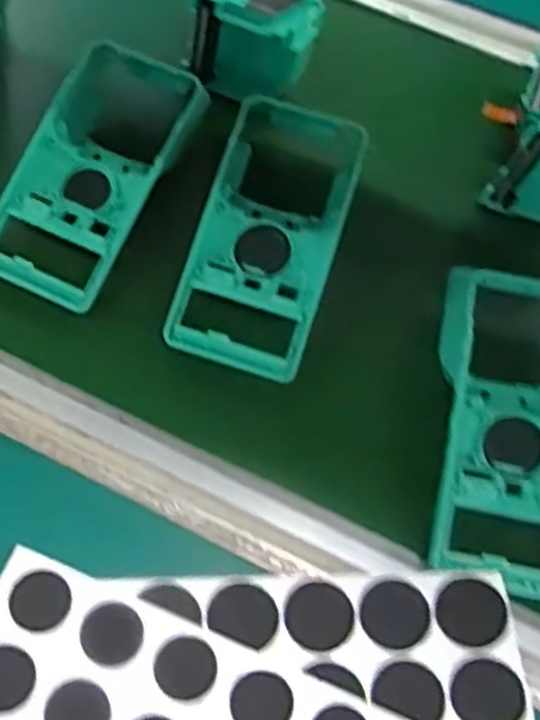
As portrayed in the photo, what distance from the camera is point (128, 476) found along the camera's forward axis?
423mm

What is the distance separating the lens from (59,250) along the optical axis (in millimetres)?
472

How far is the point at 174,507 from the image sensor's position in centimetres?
42.1

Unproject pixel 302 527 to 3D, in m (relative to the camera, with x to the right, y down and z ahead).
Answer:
(0.014, 0.091, 0.430)

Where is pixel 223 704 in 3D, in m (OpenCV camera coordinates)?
(-0.023, 0.158, 0.356)

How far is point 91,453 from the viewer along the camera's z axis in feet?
1.39

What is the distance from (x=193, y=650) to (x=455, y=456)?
181mm

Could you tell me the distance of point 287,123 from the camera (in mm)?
537

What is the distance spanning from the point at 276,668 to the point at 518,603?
143 millimetres

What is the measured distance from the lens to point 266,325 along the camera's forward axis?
47.3cm

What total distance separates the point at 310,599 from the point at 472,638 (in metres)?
0.08

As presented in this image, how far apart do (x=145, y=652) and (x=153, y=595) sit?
2.7 cm

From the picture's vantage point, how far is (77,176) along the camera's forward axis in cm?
49.6

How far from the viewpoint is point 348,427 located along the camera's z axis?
495 mm

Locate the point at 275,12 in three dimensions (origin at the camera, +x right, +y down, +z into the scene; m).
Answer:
(-0.001, -0.229, 0.532)

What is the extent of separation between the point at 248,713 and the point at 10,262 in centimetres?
28.5

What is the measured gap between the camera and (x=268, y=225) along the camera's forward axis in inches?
19.72
